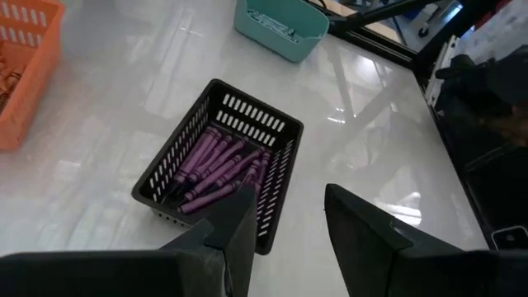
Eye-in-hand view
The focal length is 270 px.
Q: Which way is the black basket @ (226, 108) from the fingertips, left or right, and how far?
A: My estimate is 57 mm left.
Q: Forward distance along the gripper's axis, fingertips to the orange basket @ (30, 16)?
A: The orange basket @ (30, 16) is 195 mm ahead.
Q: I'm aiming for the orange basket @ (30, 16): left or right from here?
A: I'd say left.
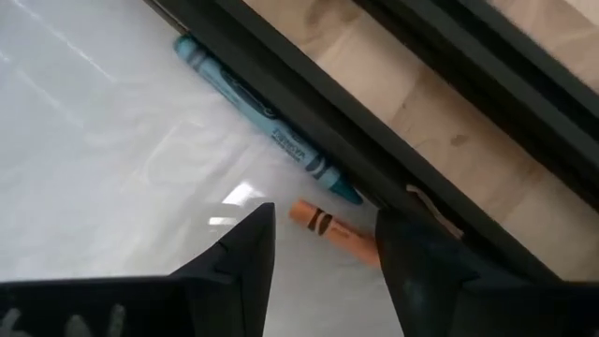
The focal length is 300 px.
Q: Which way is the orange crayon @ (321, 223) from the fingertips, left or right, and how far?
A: My estimate is 3 mm left.
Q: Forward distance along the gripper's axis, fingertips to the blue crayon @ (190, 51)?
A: The blue crayon @ (190, 51) is 29 mm ahead.
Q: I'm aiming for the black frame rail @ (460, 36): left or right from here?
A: I'd say right.
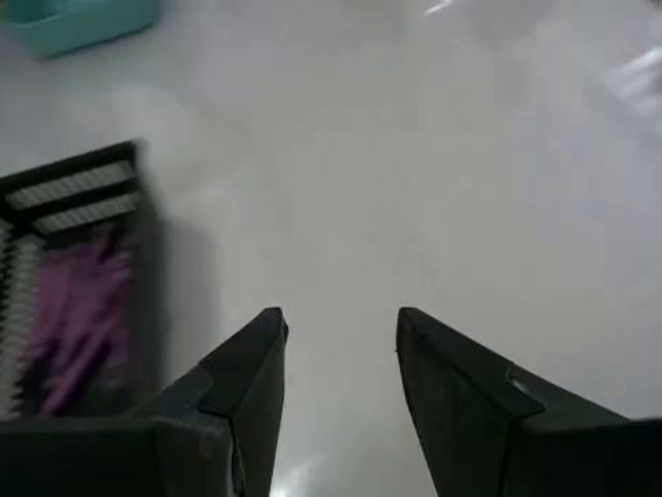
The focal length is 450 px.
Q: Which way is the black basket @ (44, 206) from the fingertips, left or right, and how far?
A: My estimate is 176 mm left.
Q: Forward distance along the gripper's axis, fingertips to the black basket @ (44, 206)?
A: The black basket @ (44, 206) is 183 mm ahead.
